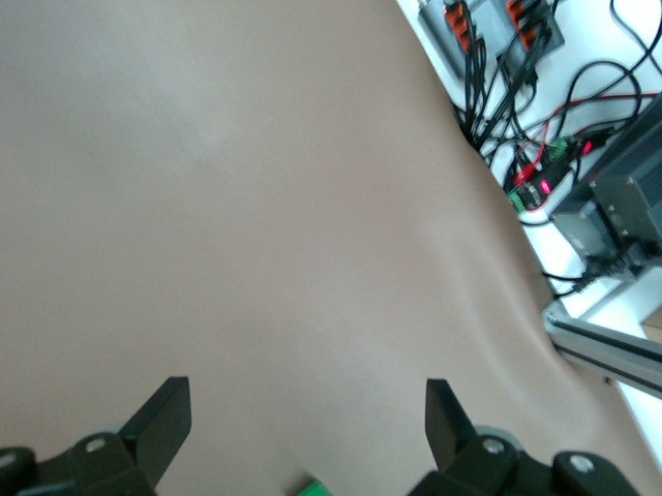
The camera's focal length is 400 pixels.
Please tell me whether the spot at pixel (14, 275) or the spot at pixel (571, 213) is farther from the camera. Tell me briefly. -> That would be the spot at pixel (571, 213).
So how far away from us is the spot at pixel (514, 44) in this picture? I need it in inches. Tell me briefly. -> About 18.3 inches.
i need the depth for the spot at pixel (303, 430)
I need it in inches. Tell me briefly. -> That's 17.7 inches.
How much extra distance from the camera does the spot at pixel (532, 444) have compared with the spot at pixel (199, 454)? I need it in inches. Tell me briefly. -> My estimate is 4.0 inches.
How far are the spot at pixel (514, 44) and the spot at pixel (235, 354) from each other? I need it in inches. Tell me briefly. -> Straight line: 18.7 inches.
What depth would a depth sensor at the camera report for the spot at pixel (235, 354)? I need it in inches. Tell me briefly. -> The depth is 16.9 inches.
